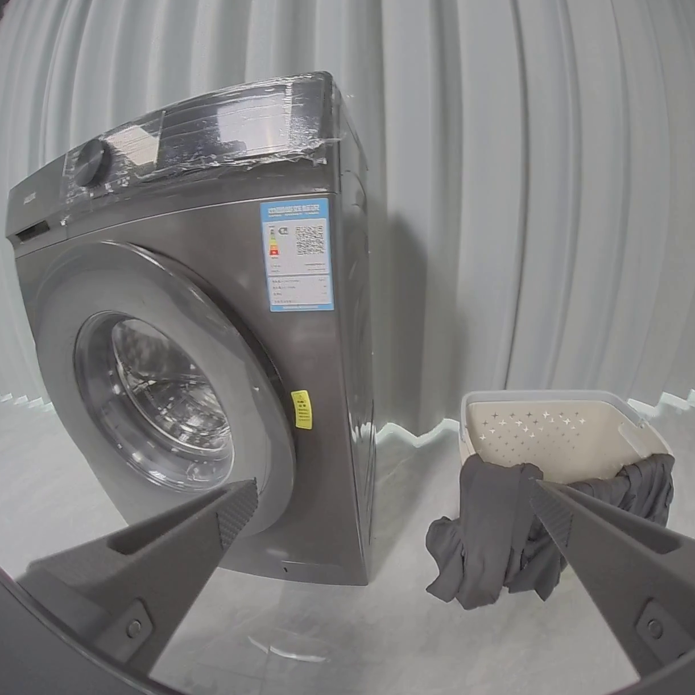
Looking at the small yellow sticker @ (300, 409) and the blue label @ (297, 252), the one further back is the small yellow sticker.
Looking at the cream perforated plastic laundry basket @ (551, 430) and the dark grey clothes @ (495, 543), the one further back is the cream perforated plastic laundry basket.
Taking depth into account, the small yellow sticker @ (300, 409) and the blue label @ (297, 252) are 0.180 m apart.
